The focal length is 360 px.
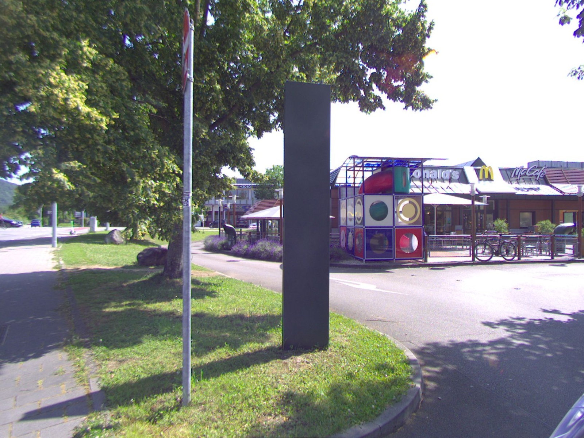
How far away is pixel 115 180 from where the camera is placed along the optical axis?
4776 mm

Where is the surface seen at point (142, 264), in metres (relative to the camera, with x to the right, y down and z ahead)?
(-4.28, 1.24, 10.57)

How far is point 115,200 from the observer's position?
4732 mm

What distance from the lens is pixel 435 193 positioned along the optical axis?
2037cm

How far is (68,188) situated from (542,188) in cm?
2895

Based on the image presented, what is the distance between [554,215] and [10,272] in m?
31.4

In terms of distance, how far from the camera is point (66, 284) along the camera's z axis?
728 cm

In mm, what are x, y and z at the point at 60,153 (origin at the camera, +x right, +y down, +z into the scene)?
(-2391, -649, 3828)

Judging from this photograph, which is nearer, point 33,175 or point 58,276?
point 33,175

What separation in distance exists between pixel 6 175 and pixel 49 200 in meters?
0.74

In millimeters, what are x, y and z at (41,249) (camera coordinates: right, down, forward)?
(-10424, 1238, 15503)

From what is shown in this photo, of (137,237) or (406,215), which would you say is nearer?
(137,237)

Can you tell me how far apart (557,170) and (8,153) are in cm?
3204

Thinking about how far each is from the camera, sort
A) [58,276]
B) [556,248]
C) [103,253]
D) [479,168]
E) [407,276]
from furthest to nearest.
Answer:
1. [479,168]
2. [556,248]
3. [103,253]
4. [407,276]
5. [58,276]

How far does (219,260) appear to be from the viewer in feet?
51.3

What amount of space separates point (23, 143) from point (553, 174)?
31426 mm

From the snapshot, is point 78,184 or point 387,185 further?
point 387,185

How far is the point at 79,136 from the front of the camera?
3.80 m

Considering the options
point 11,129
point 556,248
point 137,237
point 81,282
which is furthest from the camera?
point 556,248

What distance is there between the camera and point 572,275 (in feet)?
34.5

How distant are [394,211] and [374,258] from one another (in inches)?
74.4

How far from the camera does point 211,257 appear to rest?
17.0 meters

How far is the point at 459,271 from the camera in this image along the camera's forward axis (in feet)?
37.7
